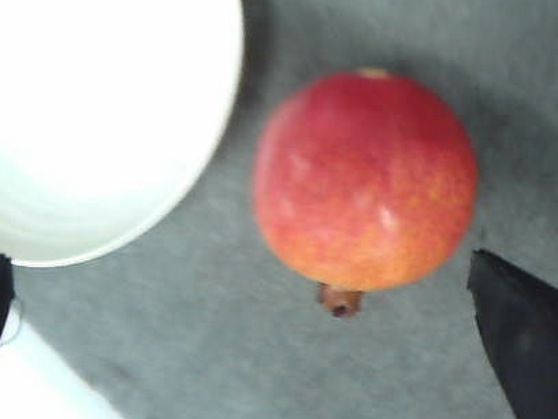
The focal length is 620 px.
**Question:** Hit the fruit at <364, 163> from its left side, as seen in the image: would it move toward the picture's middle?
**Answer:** No

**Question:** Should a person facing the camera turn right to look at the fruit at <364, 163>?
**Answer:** No

